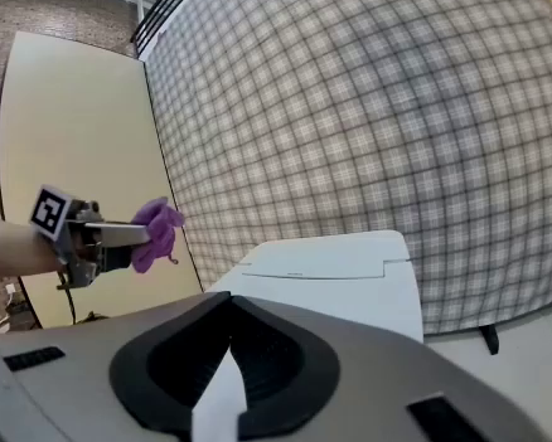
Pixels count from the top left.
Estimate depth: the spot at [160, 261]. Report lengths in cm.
94.3 cm
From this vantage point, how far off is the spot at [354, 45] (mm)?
422 mm
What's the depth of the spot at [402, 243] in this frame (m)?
0.375 m
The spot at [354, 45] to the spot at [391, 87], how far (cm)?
16.5 cm
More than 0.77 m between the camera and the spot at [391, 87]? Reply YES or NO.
NO
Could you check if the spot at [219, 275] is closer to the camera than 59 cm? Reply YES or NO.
NO
